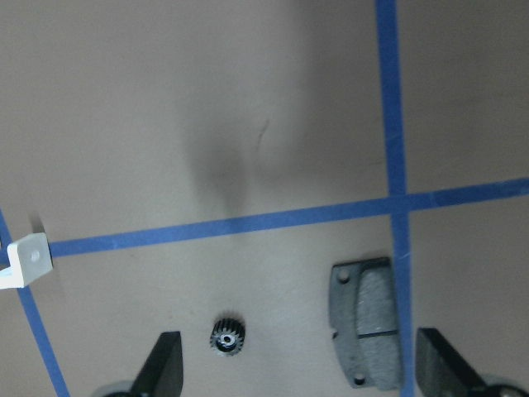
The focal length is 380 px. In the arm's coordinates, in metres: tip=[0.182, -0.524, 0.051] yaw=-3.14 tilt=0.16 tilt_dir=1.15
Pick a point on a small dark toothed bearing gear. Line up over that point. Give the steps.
Small dark toothed bearing gear: pixel (226, 339)
Where the gripper would land: (295, 264)
Error right in the image ≈ -0.043 m
Error up in the image ≈ -0.050 m
Image right, in the arm's axes = (cos(yaw), sin(yaw)) = (cos(-3.14), sin(-3.14)) = (-1.000, -0.002)
Image up, in the arm's axes = (-sin(yaw), cos(yaw)) = (0.002, -1.000)
Move = error right · image right + error up · image up = -0.043 · (-1.000, -0.002) + (-0.050) · (0.002, -1.000) = (0.043, 0.050) m
Goal = tip + move = (0.182, -0.524) + (0.043, 0.050) = (0.225, -0.474) m
Distance to move = √(0.043² + 0.050²) = 0.066 m
Lined up to begin with (within 0.02 m)? 0.066 ≥ 0.02, so no
